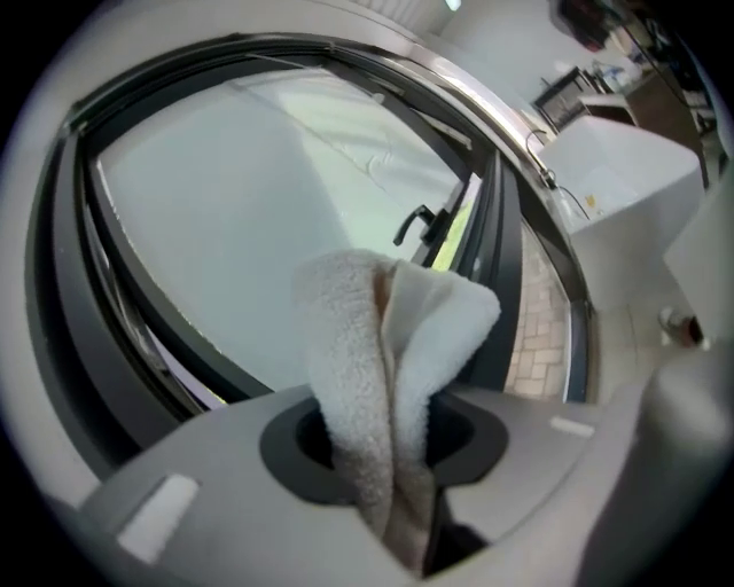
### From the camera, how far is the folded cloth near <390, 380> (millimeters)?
75

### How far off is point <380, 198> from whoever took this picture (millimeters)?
291

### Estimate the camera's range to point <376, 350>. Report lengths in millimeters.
74

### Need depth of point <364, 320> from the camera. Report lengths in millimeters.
76

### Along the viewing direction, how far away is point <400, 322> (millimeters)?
88

